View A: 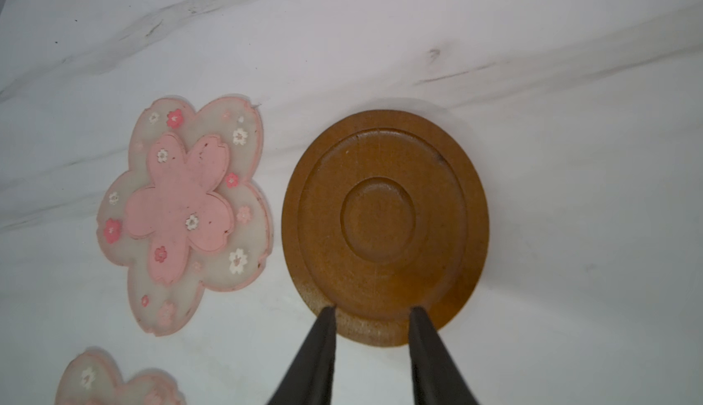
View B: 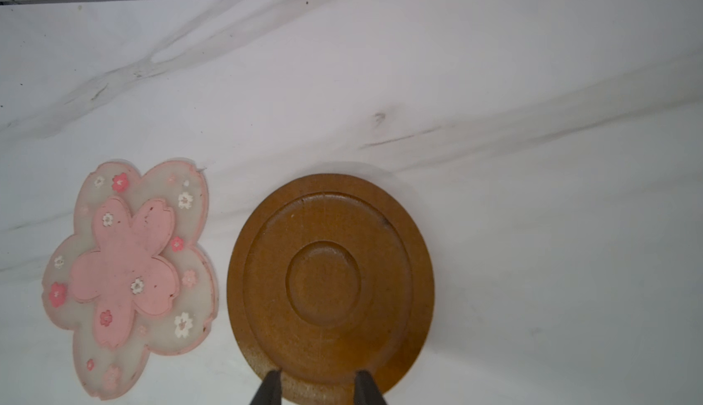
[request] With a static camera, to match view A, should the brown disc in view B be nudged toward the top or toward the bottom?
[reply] toward the top
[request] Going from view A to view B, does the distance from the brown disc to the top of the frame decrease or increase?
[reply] increase
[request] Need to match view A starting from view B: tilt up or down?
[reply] down
